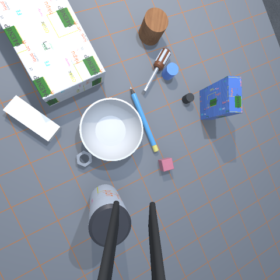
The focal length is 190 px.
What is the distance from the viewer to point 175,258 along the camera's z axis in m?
0.39

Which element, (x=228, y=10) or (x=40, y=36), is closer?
(x=40, y=36)

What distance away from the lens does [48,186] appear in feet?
1.12

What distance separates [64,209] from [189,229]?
0.835 ft

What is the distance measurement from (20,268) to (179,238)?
294 mm

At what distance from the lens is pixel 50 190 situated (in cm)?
34.1

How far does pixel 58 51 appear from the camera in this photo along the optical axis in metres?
0.30

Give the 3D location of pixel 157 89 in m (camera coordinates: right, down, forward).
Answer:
(0.035, -0.104, 0.395)

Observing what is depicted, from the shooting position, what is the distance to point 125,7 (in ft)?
1.26

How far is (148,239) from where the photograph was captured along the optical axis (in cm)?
38.1

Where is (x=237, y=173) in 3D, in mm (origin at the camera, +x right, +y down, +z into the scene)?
(221, 76, 435)

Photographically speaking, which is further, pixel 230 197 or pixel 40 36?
pixel 230 197

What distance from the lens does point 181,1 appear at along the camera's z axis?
16.35 inches

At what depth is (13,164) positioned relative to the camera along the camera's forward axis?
32.8 cm

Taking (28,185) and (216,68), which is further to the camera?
(216,68)

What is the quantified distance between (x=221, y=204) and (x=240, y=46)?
0.36m

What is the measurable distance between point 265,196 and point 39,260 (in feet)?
1.61
